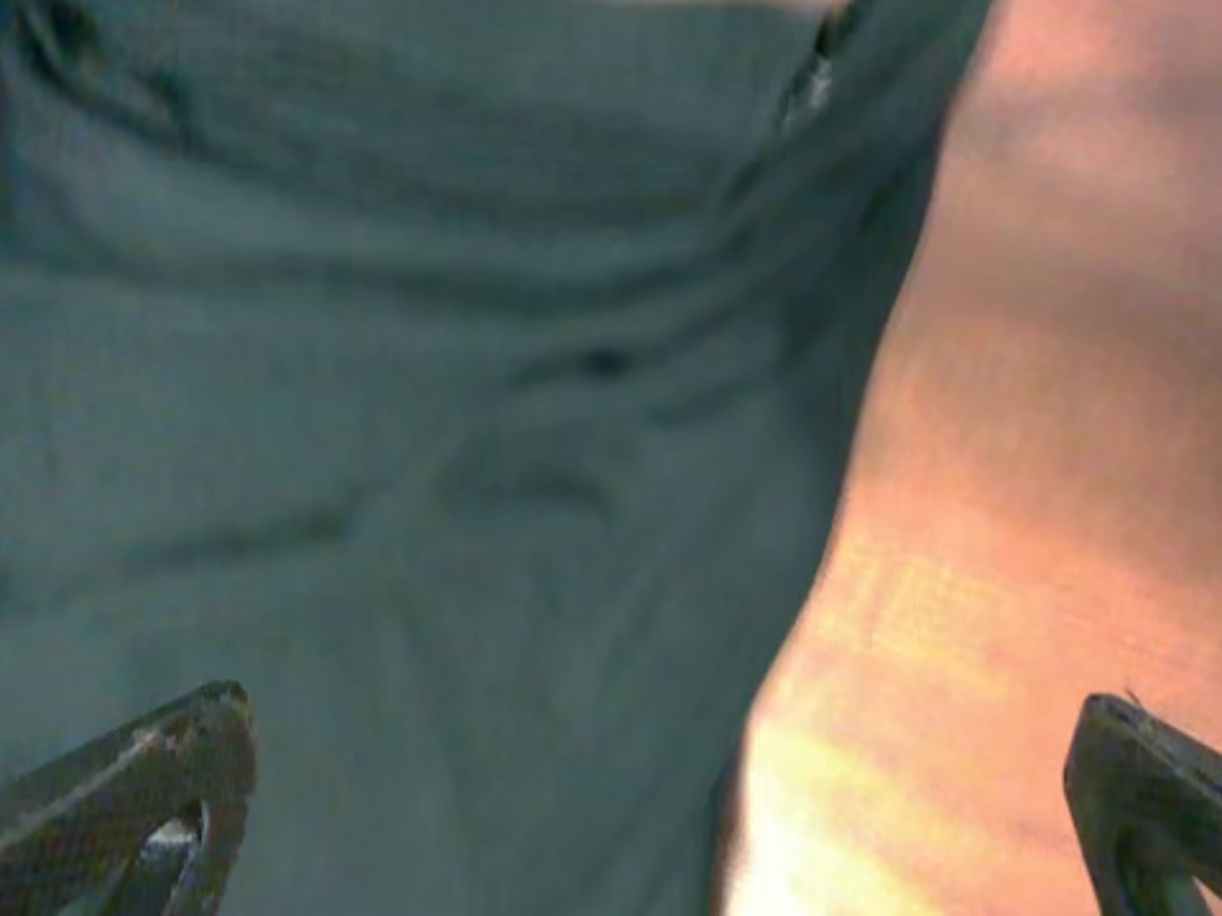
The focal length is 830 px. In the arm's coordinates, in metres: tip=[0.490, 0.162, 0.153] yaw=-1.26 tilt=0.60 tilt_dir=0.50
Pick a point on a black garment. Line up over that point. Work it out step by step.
Black garment: at (376, 289)
Where the gripper would land: (731, 650)
Gap right in the picture ~ -0.120 m
Gap up in the picture ~ 0.118 m
Picture right, in the arm's axes = (cos(yaw), sin(yaw)) = (cos(-1.26), sin(-1.26)) = (0.306, -0.952)
Picture up, in the arm's axes = (-sin(yaw), cos(yaw)) = (0.952, 0.306)
Move = gap right * picture right + gap up * picture up = -0.120 * (0.306, -0.952) + 0.118 * (0.952, 0.306) = (0.076, 0.150) m
New position = tip + move = (0.490, 0.162) + (0.076, 0.150) = (0.566, 0.312) m
Length of the move = sqrt(0.076**2 + 0.150**2) = 0.168 m
Lined up already (within 0.02 m)? 0.168 >= 0.02, so no
